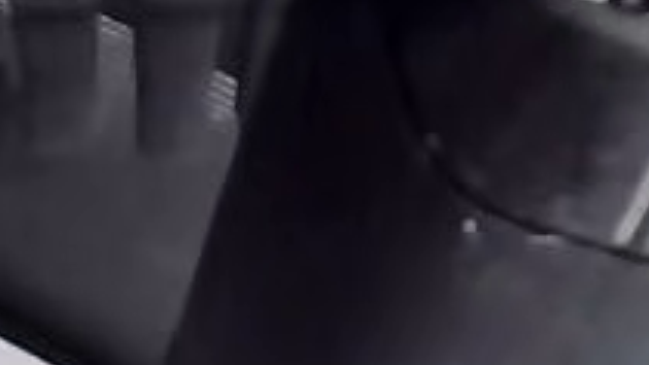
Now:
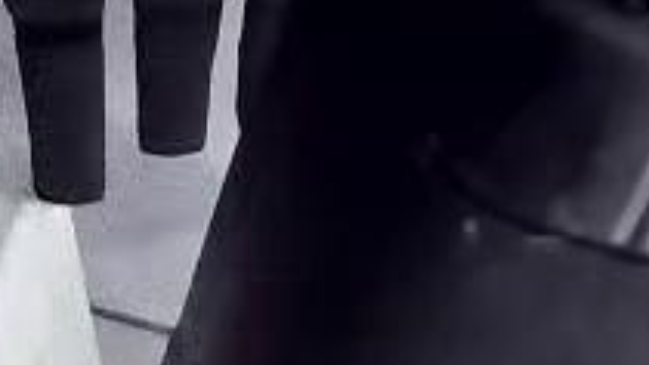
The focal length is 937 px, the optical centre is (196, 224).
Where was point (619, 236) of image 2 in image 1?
on the gripper
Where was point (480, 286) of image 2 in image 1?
on the gripper
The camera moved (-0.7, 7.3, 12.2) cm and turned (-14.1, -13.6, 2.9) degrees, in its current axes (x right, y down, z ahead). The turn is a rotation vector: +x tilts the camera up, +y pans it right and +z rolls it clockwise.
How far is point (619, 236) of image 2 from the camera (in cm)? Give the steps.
Match in image 1: it moves with the camera, so can't triangulate
Depth ≈ 4.7 cm
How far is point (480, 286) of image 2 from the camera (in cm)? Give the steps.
Match in image 1: it moves with the camera, so can't triangulate
Depth ≈ 4.9 cm
